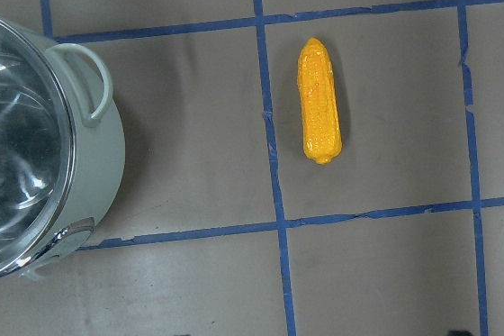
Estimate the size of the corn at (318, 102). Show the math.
Real size ≈ 13.9 cm
Endpoints: (312, 38), (324, 163)
Size in pixels = √((324 - 312)² + (163 - 38)²) = 126 px
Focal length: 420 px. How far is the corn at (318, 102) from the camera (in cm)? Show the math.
Distance from the camera = focal length × real size / size in pixels = 420 × 13.9 / 126 = 46.3 cm
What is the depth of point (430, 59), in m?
0.48
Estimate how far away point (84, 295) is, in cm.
49.4
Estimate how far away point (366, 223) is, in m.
0.50
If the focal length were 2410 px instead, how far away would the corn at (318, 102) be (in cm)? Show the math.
Distance from the camera = focal length × real size / size in pixels = 2410 × 13.9 / 126 = 265.9 cm
